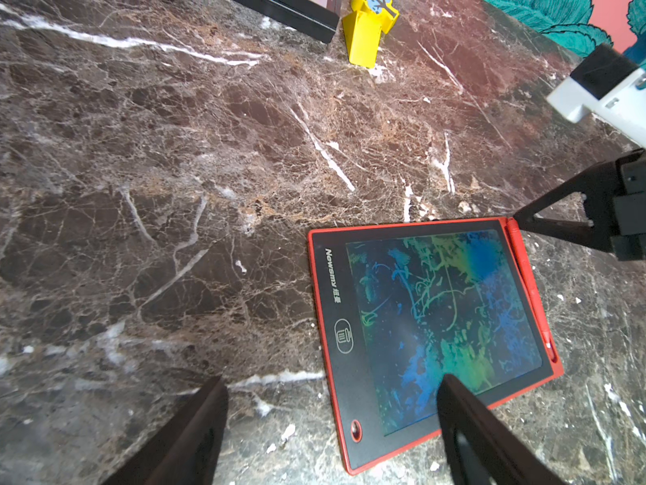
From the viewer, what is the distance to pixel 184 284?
164 millimetres

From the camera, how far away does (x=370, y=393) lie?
177 mm

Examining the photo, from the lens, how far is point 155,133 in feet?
0.601

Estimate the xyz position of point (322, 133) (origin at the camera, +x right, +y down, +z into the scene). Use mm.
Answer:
(0, -88, 231)

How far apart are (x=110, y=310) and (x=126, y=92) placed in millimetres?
135

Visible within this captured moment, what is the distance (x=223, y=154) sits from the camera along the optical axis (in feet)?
0.641

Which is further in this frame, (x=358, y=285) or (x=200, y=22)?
(x=200, y=22)

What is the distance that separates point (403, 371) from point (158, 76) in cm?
26.1

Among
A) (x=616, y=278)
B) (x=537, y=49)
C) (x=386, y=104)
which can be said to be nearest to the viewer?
(x=386, y=104)

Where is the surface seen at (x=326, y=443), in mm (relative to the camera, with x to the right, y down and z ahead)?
(3, 112, 164)

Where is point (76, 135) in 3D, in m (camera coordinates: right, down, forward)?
(-0.149, -0.061, 0.167)

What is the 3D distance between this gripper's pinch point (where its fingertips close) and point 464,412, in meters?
0.042

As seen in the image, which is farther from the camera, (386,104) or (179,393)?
(386,104)

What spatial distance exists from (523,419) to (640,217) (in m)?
0.162

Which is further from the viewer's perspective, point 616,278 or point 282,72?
point 616,278

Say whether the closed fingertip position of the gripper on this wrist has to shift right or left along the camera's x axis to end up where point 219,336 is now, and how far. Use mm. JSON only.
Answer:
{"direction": "left", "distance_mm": 63}

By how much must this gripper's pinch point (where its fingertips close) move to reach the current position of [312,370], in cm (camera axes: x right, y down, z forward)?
(-1.0, 2.7, 7.7)

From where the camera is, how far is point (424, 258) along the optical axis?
0.736 ft

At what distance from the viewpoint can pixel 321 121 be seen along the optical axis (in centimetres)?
23.5

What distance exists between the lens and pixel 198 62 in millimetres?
210

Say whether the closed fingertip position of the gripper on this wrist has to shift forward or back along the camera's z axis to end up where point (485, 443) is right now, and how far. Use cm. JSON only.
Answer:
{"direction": "back", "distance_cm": 2.8}

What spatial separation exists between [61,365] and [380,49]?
0.353 metres

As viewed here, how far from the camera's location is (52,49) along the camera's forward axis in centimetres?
17.7

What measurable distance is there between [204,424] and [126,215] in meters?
0.133

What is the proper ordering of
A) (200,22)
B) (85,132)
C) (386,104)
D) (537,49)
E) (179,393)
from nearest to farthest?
(179,393) < (85,132) < (200,22) < (386,104) < (537,49)

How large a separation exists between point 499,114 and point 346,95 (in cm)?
22.0

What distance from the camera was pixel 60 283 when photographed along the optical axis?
0.475 feet
